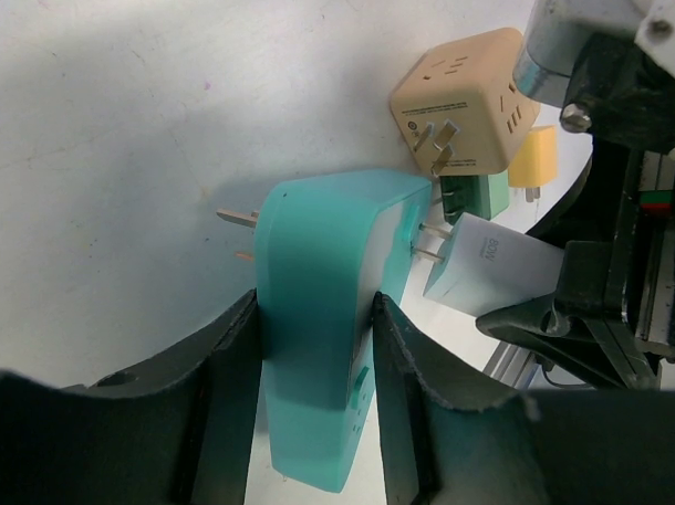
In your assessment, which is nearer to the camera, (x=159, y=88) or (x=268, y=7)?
(x=159, y=88)

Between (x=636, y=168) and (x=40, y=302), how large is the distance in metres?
0.182

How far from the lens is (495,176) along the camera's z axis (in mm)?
278

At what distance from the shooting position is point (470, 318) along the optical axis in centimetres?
32.9

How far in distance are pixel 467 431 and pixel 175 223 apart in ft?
0.470

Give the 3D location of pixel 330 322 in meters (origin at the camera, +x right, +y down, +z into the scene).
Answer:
(-0.002, 0.020, 0.126)

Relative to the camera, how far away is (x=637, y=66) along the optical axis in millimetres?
73

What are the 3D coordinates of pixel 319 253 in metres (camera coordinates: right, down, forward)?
(-0.005, 0.000, 0.117)

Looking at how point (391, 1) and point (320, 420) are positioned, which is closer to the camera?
point (320, 420)

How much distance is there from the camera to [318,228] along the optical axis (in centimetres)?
11.7

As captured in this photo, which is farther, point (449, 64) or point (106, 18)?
point (449, 64)

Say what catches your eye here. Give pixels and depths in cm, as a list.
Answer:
- teal power strip (317, 225): 11.8 cm

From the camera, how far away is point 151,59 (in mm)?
152

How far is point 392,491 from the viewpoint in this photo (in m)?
0.091

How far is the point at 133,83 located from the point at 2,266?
0.073 meters

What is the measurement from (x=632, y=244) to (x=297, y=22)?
0.530 ft

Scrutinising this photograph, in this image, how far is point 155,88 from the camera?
0.154 metres

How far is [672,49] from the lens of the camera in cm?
6.8
